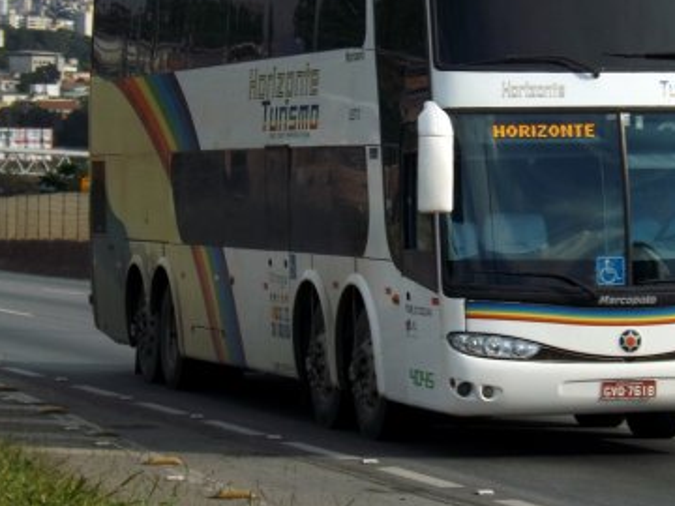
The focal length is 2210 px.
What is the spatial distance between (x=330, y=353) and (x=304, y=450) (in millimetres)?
1280

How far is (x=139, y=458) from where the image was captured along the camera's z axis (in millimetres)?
14958

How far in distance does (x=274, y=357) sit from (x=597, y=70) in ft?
16.1

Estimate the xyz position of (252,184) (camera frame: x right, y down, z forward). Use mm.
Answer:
(-739, -593, 19179)

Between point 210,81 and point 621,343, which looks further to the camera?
point 210,81

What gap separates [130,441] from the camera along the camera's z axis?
1663cm

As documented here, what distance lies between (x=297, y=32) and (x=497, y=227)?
3932mm

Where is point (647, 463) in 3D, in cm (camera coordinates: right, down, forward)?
(217, 147, 1541)

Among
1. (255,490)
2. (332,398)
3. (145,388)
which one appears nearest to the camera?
(255,490)

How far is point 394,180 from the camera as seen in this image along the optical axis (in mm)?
15738

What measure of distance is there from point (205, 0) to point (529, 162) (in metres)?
6.56

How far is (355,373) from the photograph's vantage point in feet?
55.2

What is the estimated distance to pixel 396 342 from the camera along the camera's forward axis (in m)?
15.8

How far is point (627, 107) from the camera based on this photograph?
15.0 m

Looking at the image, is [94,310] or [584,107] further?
[94,310]

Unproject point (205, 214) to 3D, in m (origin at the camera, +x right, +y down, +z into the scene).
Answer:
(-1.22, -0.36, 20.49)

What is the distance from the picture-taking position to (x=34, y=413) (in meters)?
18.4

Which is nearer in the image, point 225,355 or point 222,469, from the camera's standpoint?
point 222,469

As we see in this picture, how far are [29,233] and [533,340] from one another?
56.7 metres

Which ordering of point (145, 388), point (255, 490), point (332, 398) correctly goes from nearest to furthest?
point (255, 490)
point (332, 398)
point (145, 388)

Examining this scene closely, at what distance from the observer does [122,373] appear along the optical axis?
24.3 m

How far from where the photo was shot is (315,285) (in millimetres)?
17556

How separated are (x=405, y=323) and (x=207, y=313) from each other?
5.40 m
